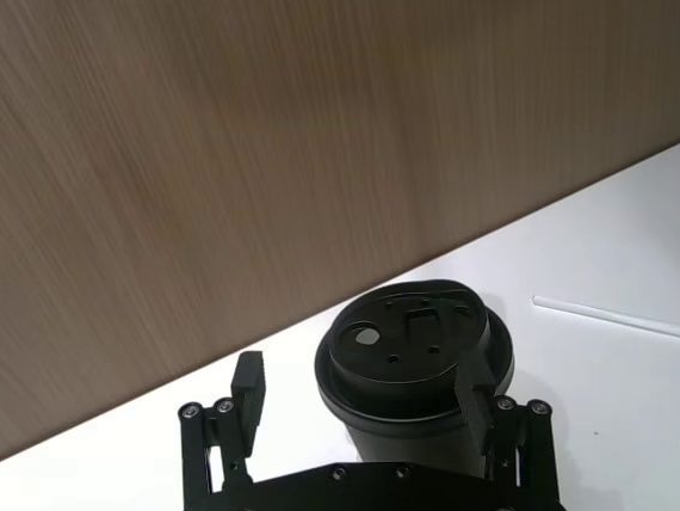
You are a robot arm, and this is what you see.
Q: In three-dimensional space, how far apart are point 376,222 and point 582,143 (centimeters)? Just the number.
A: 25.7
Q: Checking: how far is point 135,25 from my camera right now (centimeters)? Just the number.
A: 28.9
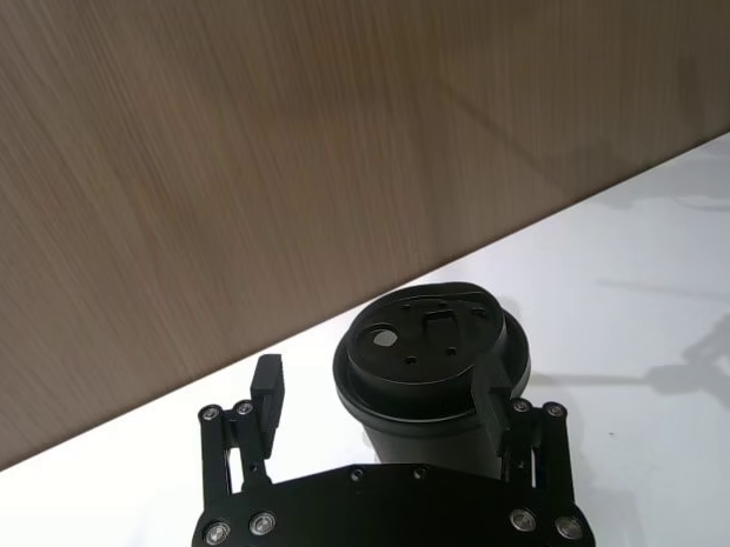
Q: In three-dimensional space, how far apart are point 397,73 and point 165,465 (centimeters)? Just the number.
A: 33.8
Q: Checking: how far is point 590,219 from my camera right now (centimeters)? Just the number.
A: 47.5
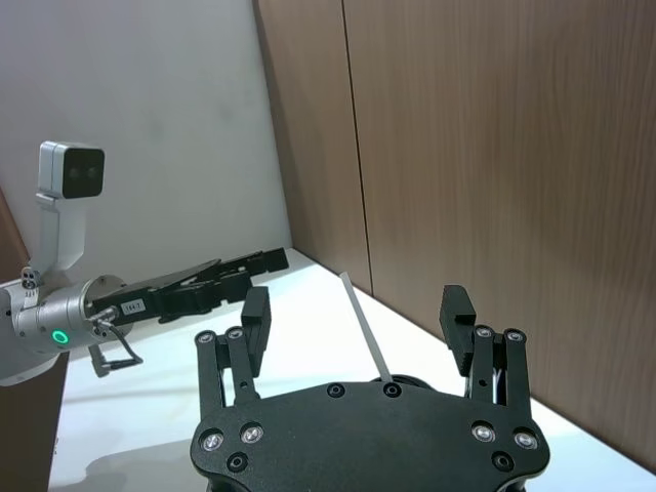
Q: In three-dimensional space, how far apart are point 623,334 and point 491,421 (centimeters)? Just the number.
A: 31.3
Q: Checking: how far is point 639,69 from my camera right now (centimeters)? Just the number.
A: 28.6
